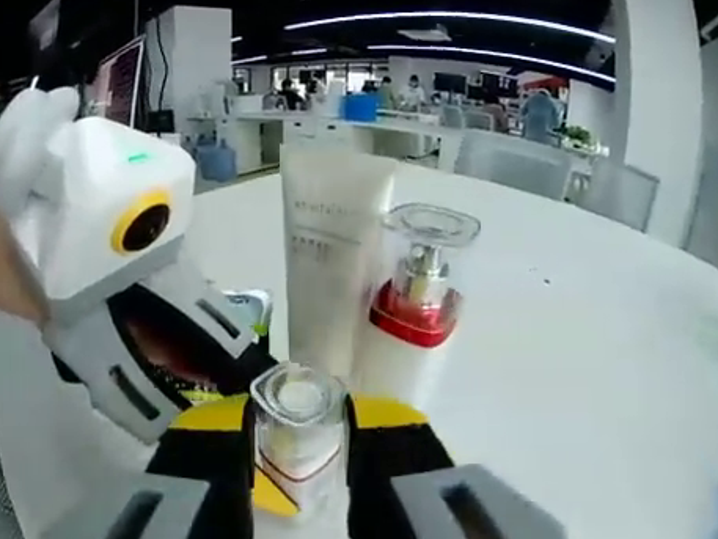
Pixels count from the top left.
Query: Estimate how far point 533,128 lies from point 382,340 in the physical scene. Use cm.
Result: 409.4 centimetres
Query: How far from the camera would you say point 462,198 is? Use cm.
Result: 77.1 centimetres
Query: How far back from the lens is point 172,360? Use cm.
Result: 14.9 centimetres
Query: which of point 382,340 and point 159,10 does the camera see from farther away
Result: point 159,10
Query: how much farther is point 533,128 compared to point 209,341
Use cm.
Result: 311.2 centimetres
